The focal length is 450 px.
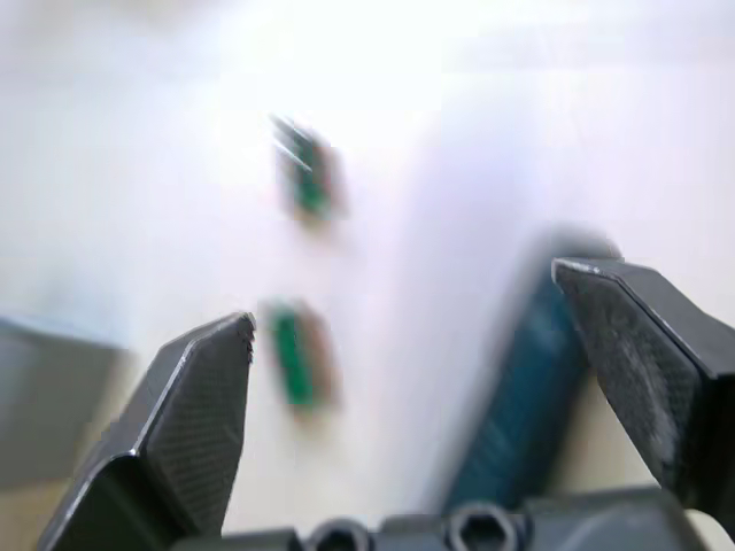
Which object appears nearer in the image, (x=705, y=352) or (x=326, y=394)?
(x=705, y=352)

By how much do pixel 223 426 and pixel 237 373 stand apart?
0.045 ft

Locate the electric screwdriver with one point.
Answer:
(523, 402)

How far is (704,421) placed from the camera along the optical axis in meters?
0.060

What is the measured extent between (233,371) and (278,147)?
15.5 cm

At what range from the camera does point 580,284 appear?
93mm

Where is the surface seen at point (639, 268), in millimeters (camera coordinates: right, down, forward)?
(50, -1, 84)

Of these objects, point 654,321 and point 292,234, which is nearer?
point 654,321

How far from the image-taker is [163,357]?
0.252 feet

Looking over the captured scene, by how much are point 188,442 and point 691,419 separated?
73 mm

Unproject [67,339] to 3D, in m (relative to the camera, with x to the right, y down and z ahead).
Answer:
(-0.135, 0.030, 0.199)

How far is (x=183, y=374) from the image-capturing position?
0.073 m

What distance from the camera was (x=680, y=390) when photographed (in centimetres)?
6.3

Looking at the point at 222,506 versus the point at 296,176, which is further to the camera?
the point at 296,176

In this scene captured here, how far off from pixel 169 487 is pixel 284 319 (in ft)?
0.429

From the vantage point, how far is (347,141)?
215 mm

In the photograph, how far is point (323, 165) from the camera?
214 mm

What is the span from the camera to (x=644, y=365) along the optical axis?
2.80 inches
